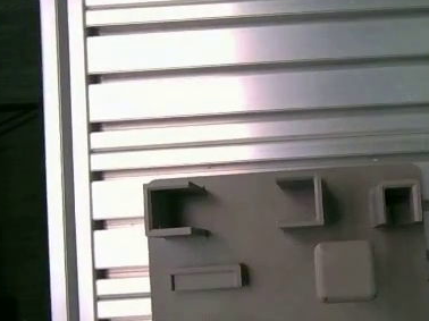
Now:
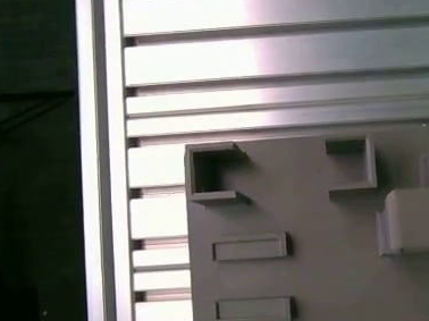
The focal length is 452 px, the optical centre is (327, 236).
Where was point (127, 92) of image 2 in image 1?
[92, 127]
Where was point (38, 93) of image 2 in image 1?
[17, 104]
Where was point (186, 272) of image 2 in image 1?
[148, 301]
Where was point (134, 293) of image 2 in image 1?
[98, 320]
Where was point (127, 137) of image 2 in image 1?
[91, 171]
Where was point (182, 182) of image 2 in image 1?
[143, 215]
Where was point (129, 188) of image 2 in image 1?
[93, 220]
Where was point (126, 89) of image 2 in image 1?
[90, 124]
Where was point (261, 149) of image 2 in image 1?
[219, 184]
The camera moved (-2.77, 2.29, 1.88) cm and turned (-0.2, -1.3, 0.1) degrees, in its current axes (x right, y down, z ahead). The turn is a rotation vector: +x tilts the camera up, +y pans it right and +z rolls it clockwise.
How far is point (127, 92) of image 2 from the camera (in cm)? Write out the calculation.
Match in image 1: (92, 127)
Lens distortion: small
With the camera's turn undone = (92, 127) rotated by (0.2, 1.3, -0.1) degrees = (104, 127)
Parallax in y = 127 − 92 = 35 px
Pixels from centre = 127 − 236 = -109 px
Depth = (focal length × move down − pixels from centre × move ahead) ÷ parallax = (452 × 2.29 − (-109) × 1.88) ÷ 35 = (1035.08 − (-204.92)) ÷ 35 = 1240 ÷ 35 = 35.4 cm
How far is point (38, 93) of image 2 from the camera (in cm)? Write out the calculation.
Match in image 1: (17, 104)
Lens distortion: too large to triangulate
Depth ≈ 109.4 cm
